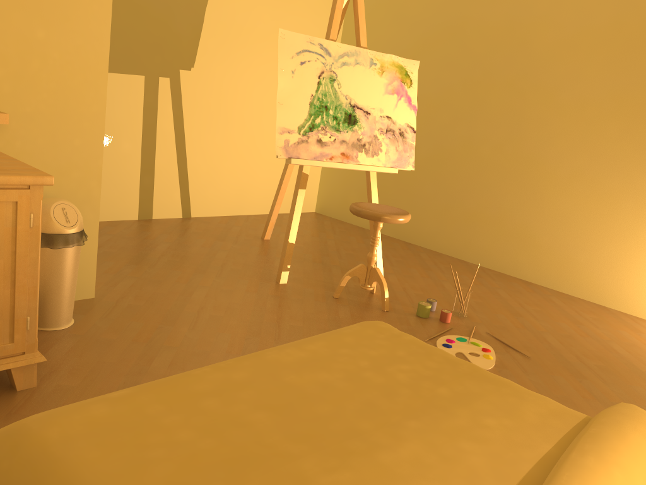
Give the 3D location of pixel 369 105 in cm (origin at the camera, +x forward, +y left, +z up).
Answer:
(351, -29, 86)

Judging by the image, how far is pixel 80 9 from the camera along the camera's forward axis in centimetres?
231

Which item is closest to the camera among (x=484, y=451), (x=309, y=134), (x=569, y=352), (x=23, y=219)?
(x=484, y=451)

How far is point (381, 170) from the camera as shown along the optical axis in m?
3.58

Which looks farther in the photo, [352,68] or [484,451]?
[352,68]

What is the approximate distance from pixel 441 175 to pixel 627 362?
226cm

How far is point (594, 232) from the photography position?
13.0 feet

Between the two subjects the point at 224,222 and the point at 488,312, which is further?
the point at 224,222

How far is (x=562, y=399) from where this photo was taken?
94.4 inches

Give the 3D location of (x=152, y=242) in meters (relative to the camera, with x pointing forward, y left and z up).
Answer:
(3.77, 1.15, 0.00)

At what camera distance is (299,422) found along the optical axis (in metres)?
1.14

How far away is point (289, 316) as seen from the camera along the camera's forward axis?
2.86 metres

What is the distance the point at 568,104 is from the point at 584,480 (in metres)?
3.61

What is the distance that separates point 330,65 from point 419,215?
6.45 feet

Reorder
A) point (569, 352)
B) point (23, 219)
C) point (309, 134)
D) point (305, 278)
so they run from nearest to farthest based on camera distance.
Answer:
1. point (23, 219)
2. point (569, 352)
3. point (309, 134)
4. point (305, 278)

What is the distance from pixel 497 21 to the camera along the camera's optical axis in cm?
434

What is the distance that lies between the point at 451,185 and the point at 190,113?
2.21 m

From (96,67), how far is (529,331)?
8.57 ft

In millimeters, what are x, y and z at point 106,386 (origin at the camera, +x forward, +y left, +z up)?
(1950, 755, -500)

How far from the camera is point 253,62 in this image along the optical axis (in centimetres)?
472

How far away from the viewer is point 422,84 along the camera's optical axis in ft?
15.8

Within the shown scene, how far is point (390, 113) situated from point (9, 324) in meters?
2.57
